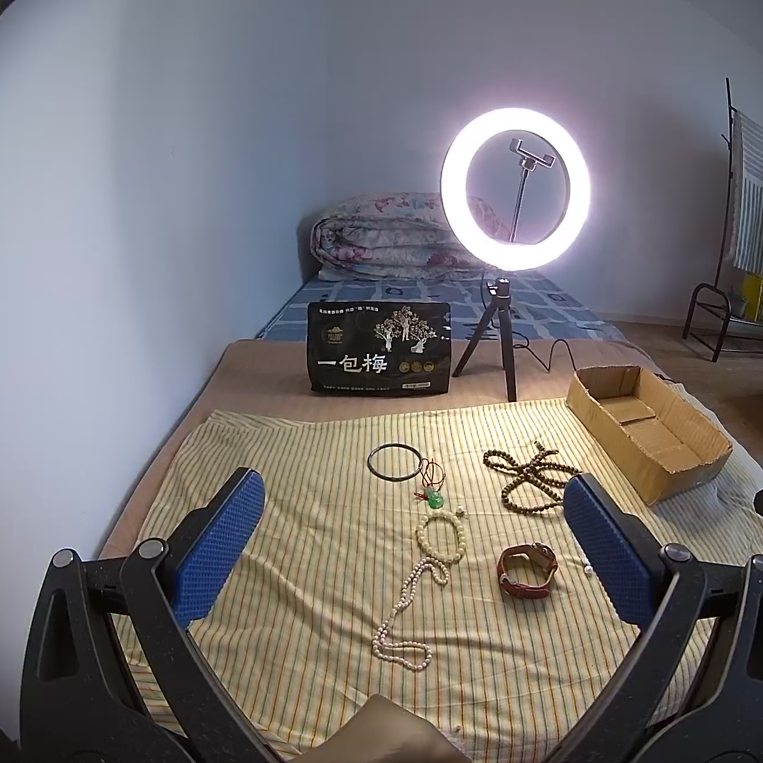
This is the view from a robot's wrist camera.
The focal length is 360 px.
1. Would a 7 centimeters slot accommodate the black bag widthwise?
Nope.
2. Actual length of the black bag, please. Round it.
I make the black bag about 24 centimeters.
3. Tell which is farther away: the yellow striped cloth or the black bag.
It would be the black bag.
